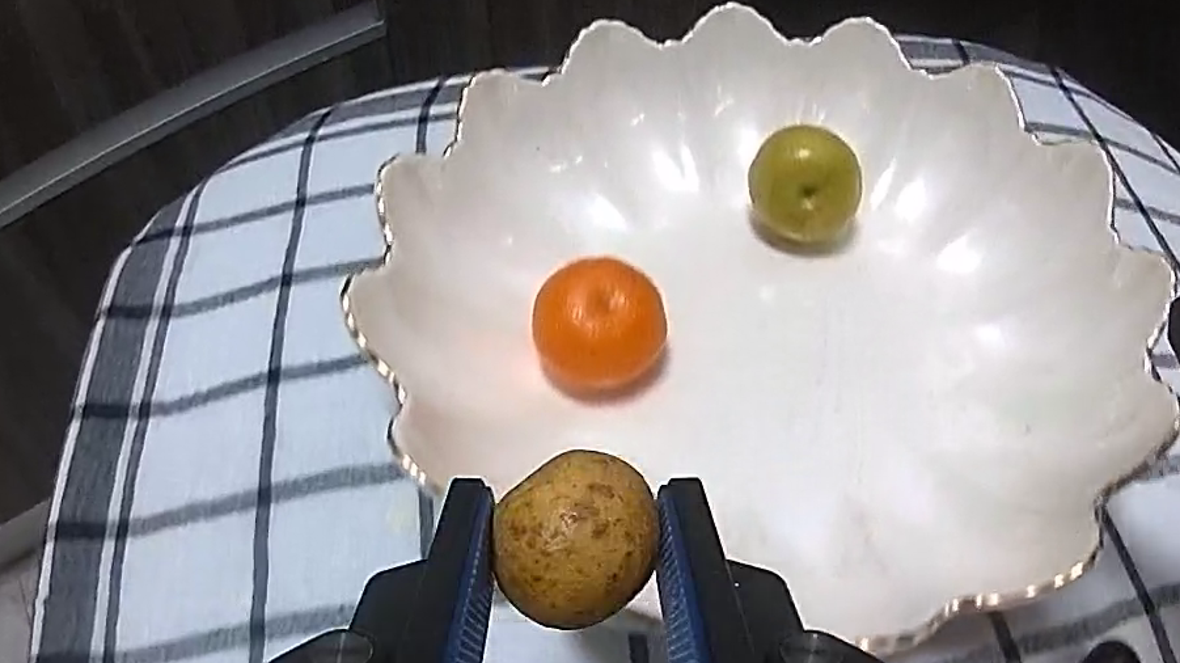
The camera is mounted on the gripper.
Q: What is the camera-frame offset (left/right, up/down, forward/back) of the white scalloped bowl near (906, 421) relative to the green plum near (804, 172)?
A: right: 0.029 m, up: 0.093 m and back: 0.036 m
B: left: 0.029 m, down: 0.093 m and back: 0.036 m
C: right: 0.029 m, down: 0.093 m and back: 0.036 m
D: left: 0.029 m, up: 0.093 m and back: 0.036 m
A: C: right: 0.029 m, down: 0.093 m and back: 0.036 m
Q: On screen, must the green plum move down or up to reach the mandarin?
A: down
B: up
A: A: down
Q: Across the image, toward the mandarin, which way does the green plum need to go? Left or right?
A: left
B: right
A: A: left
Q: From the camera's view, to reach the white scalloped bowl near (906, 421), which way must the tan round fruit near (579, 520) travel horizontally?
A: right
B: left
A: A: right
Q: Taking the tan round fruit near (579, 520) as the starting point, is the green plum up or down in the frame?
A: down
B: up
A: B: up
